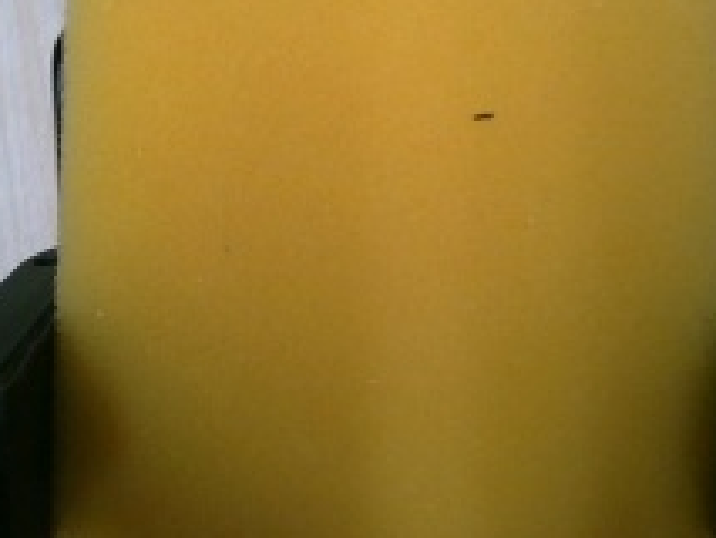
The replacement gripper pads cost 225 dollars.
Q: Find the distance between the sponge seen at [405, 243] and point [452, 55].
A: roughly 0.019 m
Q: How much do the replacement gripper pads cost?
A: The replacement gripper pads cost 225 dollars.
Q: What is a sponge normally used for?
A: It is normally used for wiping and cleaning surfaces or dishes.
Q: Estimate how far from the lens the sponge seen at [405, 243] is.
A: That's 0.075 m.
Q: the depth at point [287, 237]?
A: That's 0.074 m.
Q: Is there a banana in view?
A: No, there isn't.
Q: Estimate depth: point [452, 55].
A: Maybe 0.073 m.
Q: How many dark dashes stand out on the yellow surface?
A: Just one.
